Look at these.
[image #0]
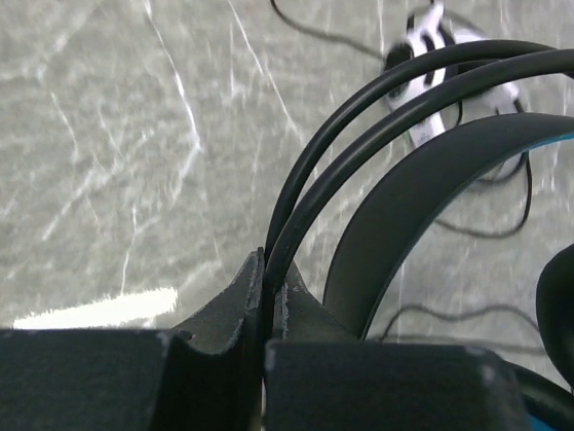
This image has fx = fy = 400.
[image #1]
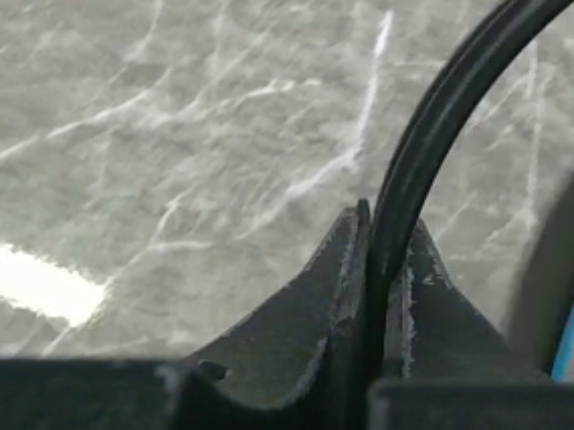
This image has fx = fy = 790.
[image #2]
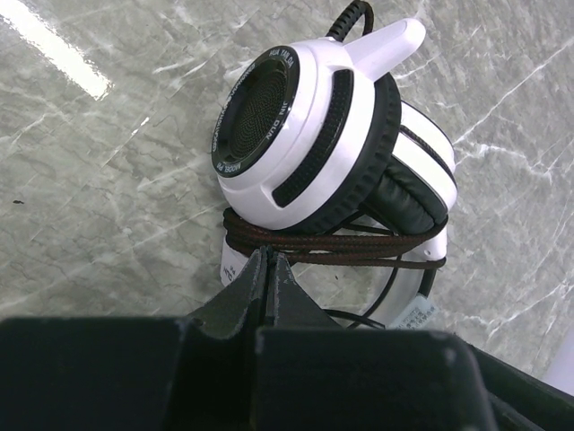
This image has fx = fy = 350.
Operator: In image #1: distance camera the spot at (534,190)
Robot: Roughly 457 mm
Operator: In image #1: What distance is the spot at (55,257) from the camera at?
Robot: Roughly 392 mm
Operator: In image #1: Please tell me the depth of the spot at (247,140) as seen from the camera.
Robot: Roughly 423 mm
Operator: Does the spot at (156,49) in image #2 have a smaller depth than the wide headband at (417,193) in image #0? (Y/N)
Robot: N
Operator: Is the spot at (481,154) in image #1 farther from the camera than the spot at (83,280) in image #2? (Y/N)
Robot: Y
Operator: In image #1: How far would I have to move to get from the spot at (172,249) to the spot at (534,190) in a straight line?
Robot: Roughly 210 mm
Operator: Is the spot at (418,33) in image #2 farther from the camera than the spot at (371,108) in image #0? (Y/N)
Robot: N
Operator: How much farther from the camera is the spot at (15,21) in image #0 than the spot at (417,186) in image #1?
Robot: 324 mm
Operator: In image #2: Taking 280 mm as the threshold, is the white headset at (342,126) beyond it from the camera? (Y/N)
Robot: N
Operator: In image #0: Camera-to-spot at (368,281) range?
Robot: Roughly 124 mm
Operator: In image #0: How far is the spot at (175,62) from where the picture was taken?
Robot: Roughly 467 mm
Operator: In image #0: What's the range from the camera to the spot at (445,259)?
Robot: Roughly 467 mm
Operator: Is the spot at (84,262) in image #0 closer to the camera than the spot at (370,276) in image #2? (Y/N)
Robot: N
